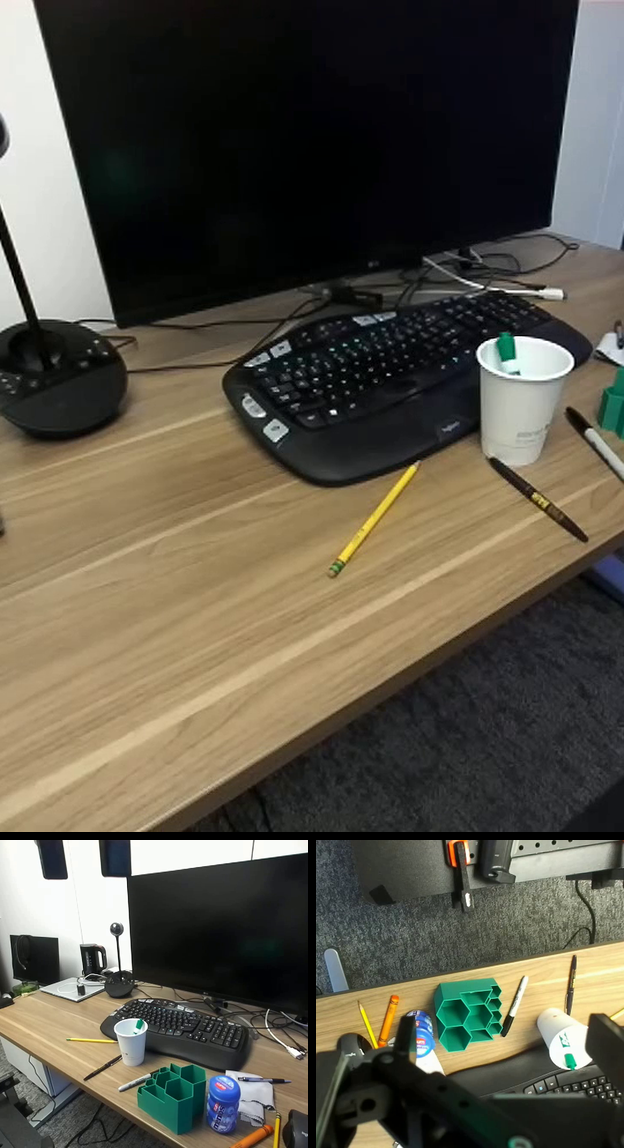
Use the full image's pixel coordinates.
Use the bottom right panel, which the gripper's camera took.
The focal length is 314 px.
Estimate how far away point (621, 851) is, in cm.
50.6
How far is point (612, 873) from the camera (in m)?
0.536
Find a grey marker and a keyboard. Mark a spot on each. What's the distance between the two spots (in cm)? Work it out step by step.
Grey marker: pixel (516, 1002), depth: about 63.7 cm
Keyboard: pixel (501, 1073), depth: about 66.3 cm
Offset in the image plane: about 15.2 cm
Depth offset = 66.3 - 63.7 = 2.6 cm
Distance = sqrt(offset in the image plane^2 + depth offset^2) = sqrt(15.2^2 + 2.6^2) = 15.4 cm
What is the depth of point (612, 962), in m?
0.634
